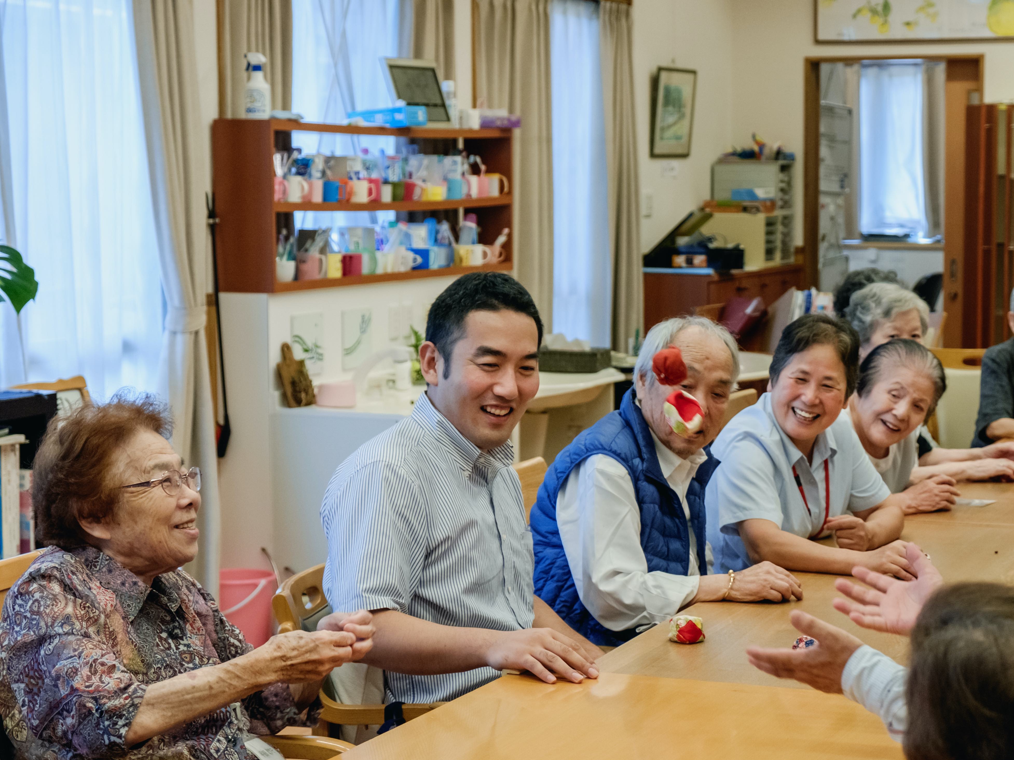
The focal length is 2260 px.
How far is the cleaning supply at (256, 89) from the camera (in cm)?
722.0
